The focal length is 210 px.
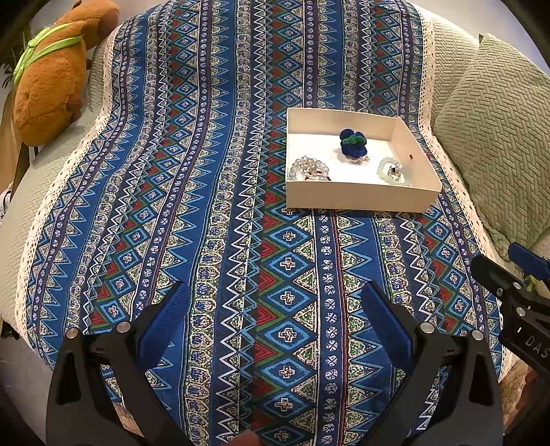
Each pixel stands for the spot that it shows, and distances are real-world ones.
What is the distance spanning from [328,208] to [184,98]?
36.1cm

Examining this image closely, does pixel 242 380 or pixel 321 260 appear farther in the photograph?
pixel 321 260

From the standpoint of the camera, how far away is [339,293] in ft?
0.658

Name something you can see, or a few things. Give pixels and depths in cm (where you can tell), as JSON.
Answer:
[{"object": "white open box", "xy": [361, 199], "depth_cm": 23.6}, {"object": "brown plush toy", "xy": [51, 79]}, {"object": "clear bead bracelet", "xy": [307, 168]}, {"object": "green woven cushion", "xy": [498, 154]}, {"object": "patterned cloth", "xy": [206, 205], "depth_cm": 27.4}]

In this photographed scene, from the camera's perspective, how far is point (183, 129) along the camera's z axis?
36.3cm

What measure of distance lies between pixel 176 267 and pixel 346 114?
343 mm

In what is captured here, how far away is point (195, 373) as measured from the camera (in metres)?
0.159

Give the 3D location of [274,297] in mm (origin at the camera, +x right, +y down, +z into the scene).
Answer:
(0, 73, 203)

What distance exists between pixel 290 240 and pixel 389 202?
0.437 ft

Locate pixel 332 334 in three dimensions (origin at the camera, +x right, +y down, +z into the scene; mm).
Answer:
(55, 105, 178)

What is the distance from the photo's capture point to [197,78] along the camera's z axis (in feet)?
1.089

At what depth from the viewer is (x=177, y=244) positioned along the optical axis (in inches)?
9.57

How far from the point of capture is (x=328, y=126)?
332 millimetres

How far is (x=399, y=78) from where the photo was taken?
0.308m

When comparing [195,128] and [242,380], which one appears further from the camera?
[195,128]

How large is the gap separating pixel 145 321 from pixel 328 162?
30.6 cm

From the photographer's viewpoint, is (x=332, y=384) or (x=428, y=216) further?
(x=428, y=216)

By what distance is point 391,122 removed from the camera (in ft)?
1.002
